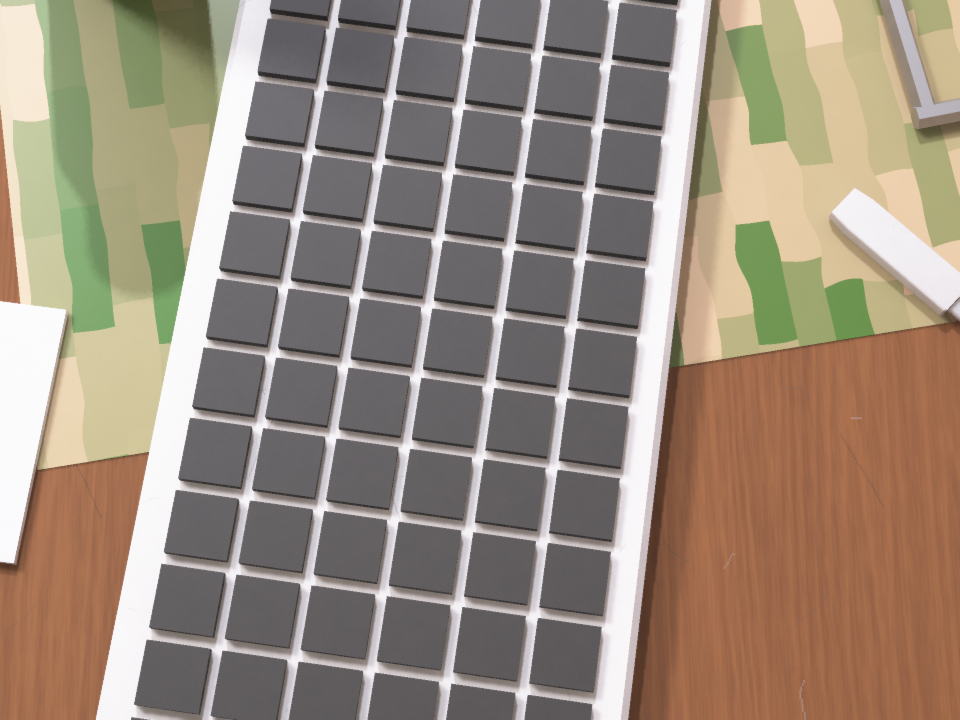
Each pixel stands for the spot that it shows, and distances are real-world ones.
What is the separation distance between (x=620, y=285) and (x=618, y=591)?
8.0cm

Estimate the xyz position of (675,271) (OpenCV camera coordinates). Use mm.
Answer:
(52, -23, 455)

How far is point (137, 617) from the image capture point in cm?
42.7

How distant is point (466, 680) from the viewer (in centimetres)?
42.4

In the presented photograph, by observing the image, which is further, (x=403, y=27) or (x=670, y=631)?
(x=403, y=27)

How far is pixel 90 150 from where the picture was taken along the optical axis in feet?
1.564

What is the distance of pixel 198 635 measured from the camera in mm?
426

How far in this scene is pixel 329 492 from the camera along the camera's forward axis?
1.422 ft

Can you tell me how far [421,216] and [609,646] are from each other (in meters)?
0.123

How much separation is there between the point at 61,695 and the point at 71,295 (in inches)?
4.21

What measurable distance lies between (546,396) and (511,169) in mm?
63

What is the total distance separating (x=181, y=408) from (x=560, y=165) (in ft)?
0.391

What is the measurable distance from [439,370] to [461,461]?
0.025 m

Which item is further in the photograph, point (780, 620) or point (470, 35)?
point (470, 35)

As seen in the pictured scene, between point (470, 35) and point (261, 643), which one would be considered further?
point (470, 35)

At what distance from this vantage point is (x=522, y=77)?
0.466 meters

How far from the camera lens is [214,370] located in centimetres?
44.2

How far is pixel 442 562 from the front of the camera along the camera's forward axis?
429mm

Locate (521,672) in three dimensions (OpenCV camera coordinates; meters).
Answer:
(0.010, 0.077, 0.424)

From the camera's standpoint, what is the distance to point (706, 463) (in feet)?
1.491

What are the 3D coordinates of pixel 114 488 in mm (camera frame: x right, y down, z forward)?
(-96, 34, 451)
